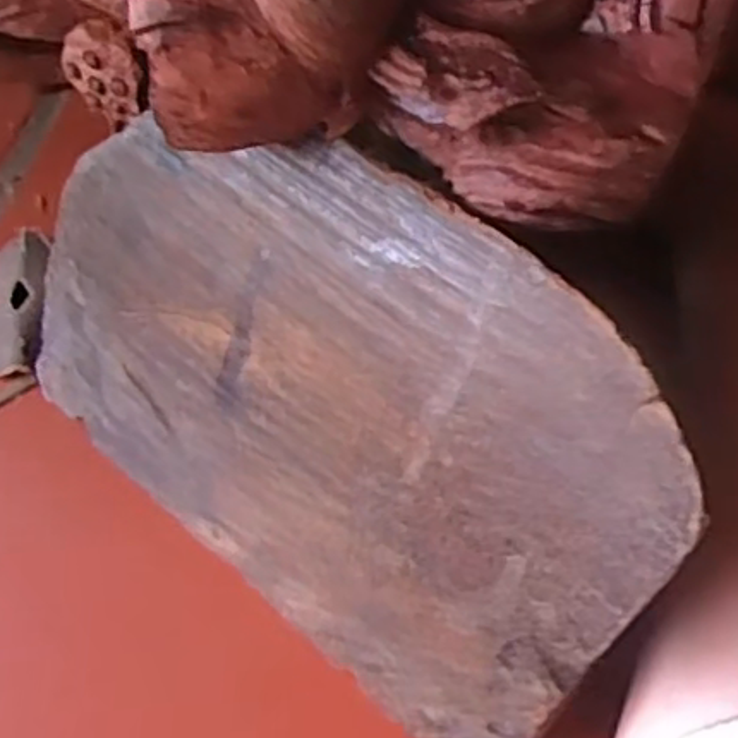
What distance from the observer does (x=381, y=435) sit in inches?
10.02

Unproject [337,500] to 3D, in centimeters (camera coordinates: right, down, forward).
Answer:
(-0.8, 3.5, 27.1)

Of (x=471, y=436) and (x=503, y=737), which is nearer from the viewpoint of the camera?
(x=471, y=436)

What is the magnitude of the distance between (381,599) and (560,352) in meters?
0.09

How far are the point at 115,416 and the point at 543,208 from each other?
0.523 feet

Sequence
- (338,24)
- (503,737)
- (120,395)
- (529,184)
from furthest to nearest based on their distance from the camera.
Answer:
(120,395) → (503,737) → (529,184) → (338,24)

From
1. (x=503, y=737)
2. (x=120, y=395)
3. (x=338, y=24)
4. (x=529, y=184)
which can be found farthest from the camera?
(x=120, y=395)

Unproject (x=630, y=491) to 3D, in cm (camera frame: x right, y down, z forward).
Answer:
(5.8, 2.7, 22.3)

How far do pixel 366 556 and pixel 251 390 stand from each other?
5.5cm

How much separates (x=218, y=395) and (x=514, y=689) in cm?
11.1

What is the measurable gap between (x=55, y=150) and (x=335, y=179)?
0.642ft

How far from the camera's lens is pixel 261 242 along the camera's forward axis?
0.856 ft

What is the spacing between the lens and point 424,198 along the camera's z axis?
0.775 ft

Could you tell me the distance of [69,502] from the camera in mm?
342

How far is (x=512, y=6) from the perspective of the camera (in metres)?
0.21

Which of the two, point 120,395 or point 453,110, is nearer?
point 453,110

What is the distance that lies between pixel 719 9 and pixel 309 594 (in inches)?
7.44

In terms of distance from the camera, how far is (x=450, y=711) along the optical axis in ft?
0.91

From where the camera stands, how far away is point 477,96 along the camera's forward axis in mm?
208

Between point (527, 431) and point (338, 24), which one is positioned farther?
point (527, 431)

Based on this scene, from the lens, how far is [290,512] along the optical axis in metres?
0.28

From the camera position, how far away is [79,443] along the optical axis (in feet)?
1.15

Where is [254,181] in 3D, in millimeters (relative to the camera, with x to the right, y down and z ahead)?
(-29, -48, 260)
